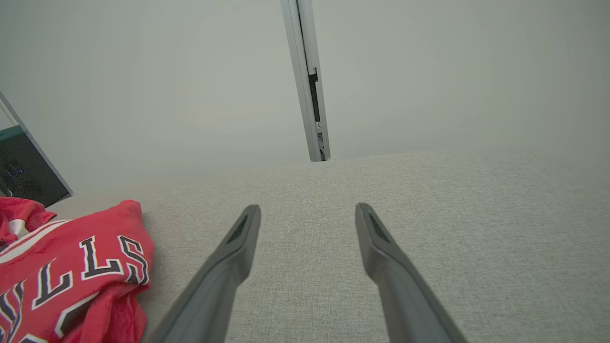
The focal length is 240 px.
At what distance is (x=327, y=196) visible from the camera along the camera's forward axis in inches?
12.37

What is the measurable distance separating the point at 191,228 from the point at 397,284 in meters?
0.288

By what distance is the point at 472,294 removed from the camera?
169 millimetres

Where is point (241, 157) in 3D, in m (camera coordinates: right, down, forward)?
(-0.197, -0.041, 0.756)

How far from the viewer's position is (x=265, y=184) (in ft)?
1.251

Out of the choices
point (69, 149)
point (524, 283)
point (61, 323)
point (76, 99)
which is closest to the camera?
point (61, 323)

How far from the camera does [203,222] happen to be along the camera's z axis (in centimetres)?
30.8

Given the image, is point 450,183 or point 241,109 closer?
point 450,183

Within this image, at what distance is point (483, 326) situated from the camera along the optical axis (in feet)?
0.491

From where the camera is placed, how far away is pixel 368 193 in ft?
1.006

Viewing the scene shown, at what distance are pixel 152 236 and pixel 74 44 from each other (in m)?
0.712

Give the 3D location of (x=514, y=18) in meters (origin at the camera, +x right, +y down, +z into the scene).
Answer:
(0.487, -0.350, 0.507)

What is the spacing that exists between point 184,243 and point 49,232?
0.128 meters

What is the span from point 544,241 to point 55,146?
1.250m

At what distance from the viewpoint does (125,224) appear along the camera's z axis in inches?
9.64

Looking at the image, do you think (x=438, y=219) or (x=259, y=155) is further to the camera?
(x=259, y=155)

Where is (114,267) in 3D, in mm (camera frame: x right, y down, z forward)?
(-151, 77, 184)

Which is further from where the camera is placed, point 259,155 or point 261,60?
point 259,155

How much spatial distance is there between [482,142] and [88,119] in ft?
3.954

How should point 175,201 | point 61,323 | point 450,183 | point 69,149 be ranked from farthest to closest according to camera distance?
point 69,149 > point 175,201 > point 450,183 > point 61,323

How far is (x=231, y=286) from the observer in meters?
0.072

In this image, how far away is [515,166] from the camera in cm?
32.3

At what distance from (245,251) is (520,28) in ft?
2.527
